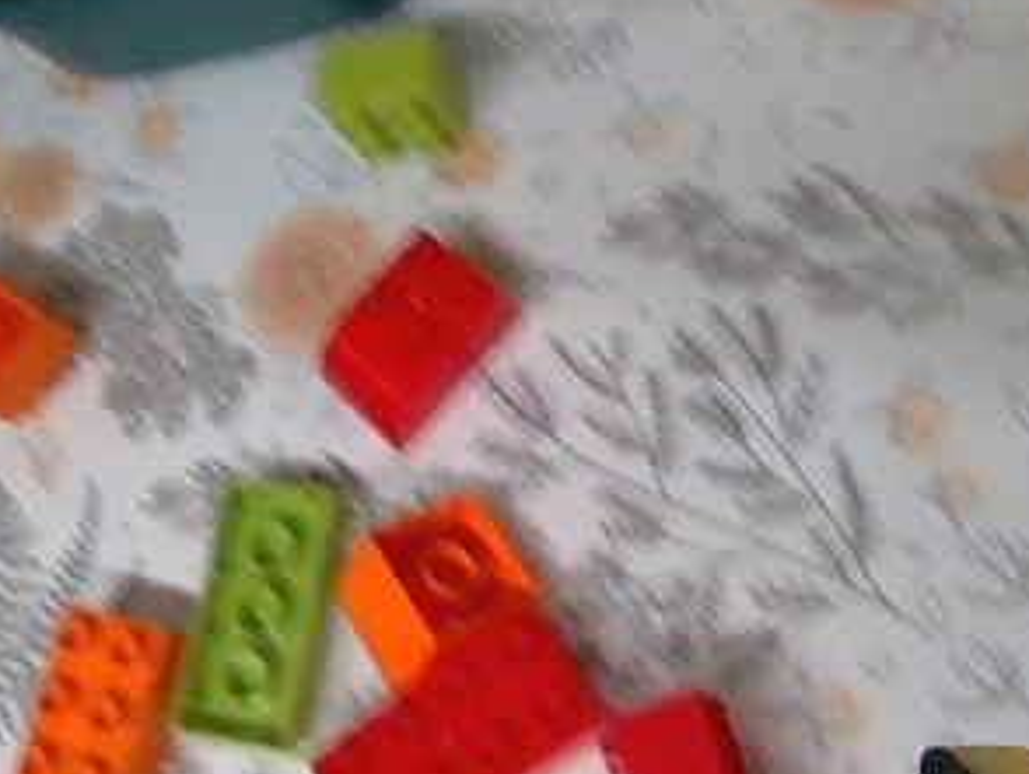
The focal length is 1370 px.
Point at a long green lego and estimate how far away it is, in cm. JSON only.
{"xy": [264, 607], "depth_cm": 34.1}
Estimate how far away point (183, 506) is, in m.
0.368
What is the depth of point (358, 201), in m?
0.380
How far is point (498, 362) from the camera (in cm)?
34.8
